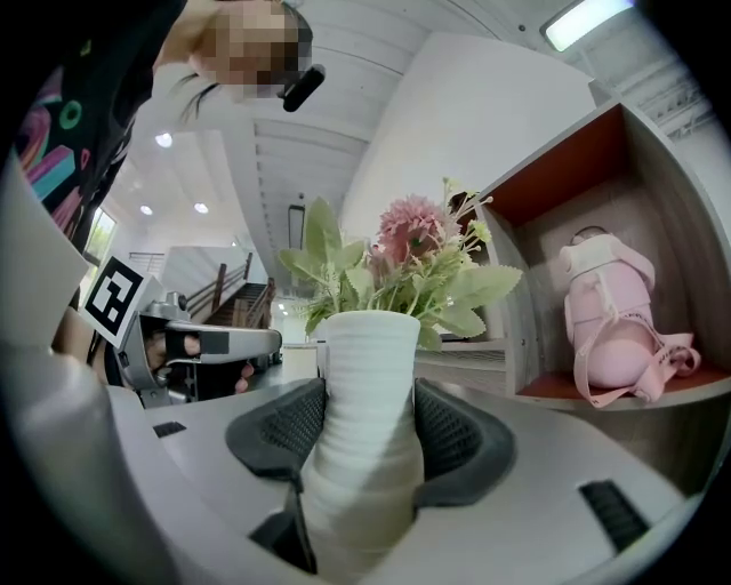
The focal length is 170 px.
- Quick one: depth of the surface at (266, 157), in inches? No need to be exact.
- Maybe 56 in.
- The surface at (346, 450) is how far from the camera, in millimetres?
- The camera is 77 mm from the surface at (346, 450).
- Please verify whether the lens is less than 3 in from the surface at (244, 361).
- Nope.
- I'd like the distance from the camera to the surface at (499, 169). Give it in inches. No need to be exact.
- Estimated at 12 in.
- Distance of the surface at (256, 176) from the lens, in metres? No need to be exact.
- Close to 1.57 m.
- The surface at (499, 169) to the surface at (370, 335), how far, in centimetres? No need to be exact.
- Roughly 48 cm.
